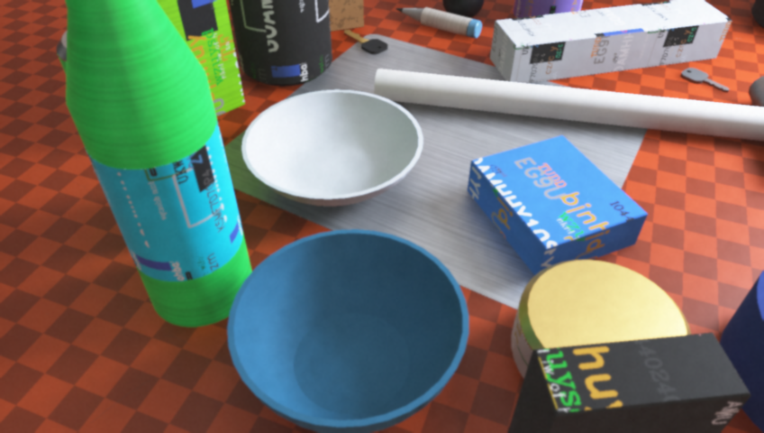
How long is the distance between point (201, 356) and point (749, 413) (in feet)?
0.931

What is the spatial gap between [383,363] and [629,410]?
138 mm

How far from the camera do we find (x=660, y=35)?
523 millimetres

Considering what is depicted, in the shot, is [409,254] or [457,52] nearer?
[409,254]

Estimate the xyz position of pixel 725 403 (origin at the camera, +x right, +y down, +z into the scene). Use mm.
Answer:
(124, 67, 215)

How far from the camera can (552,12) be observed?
579 mm

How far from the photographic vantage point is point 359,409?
297mm

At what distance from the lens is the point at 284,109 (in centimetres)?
45.1

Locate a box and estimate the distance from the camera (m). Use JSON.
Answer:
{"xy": [554, 204], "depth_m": 0.370}

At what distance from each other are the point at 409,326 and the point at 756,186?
0.283 meters

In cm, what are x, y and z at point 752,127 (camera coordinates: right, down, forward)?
(27.9, -6.7, 44.9)

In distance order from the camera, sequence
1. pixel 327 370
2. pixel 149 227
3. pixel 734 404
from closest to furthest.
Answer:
pixel 734 404 < pixel 149 227 < pixel 327 370

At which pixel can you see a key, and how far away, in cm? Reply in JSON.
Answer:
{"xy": [700, 78], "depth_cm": 52.5}

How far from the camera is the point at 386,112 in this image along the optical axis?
1.483ft

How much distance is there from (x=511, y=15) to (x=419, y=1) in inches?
3.96

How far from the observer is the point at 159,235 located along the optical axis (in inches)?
11.33

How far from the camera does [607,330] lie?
0.294 m

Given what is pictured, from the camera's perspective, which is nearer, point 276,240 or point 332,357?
point 332,357

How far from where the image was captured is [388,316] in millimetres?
335
